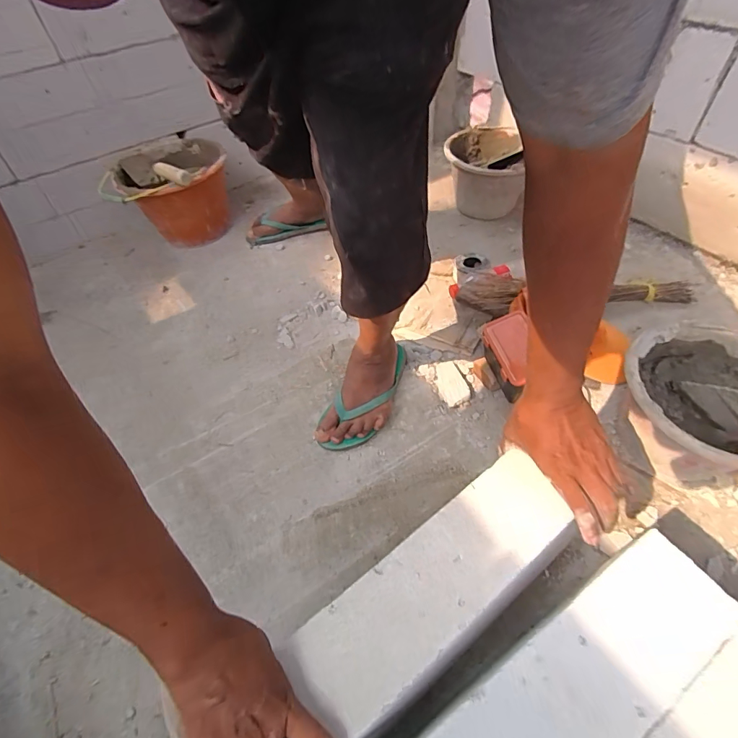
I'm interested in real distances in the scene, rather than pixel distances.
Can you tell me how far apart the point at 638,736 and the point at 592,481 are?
212 millimetres

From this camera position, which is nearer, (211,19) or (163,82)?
(211,19)

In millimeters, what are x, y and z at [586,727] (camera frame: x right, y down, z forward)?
(182, 300, 352)

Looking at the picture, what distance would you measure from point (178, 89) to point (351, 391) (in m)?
1.01

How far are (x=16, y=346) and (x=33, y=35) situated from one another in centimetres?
115.8

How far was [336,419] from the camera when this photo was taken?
767mm

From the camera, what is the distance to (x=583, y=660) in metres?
0.38

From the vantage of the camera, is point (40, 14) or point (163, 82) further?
point (163, 82)

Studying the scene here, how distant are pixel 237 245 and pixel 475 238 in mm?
686

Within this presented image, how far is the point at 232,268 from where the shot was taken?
1.13 meters

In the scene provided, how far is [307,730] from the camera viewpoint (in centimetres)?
33.8

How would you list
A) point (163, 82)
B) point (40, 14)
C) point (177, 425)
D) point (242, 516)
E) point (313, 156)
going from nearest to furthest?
point (313, 156) → point (242, 516) → point (177, 425) → point (40, 14) → point (163, 82)

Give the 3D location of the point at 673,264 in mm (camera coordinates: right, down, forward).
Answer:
(744, -255, 1029)

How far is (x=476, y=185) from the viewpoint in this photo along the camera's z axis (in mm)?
1093

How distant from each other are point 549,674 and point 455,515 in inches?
6.19

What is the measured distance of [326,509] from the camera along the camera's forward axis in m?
0.69

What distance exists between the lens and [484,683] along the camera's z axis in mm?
378

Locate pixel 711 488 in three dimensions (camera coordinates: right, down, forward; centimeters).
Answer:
(54.9, 19.1, 67.4)

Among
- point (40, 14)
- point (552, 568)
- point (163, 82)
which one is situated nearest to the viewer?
point (552, 568)

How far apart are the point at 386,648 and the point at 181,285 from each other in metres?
0.99

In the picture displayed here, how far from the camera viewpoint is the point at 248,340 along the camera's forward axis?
37.55 inches

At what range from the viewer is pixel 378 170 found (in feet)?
1.37
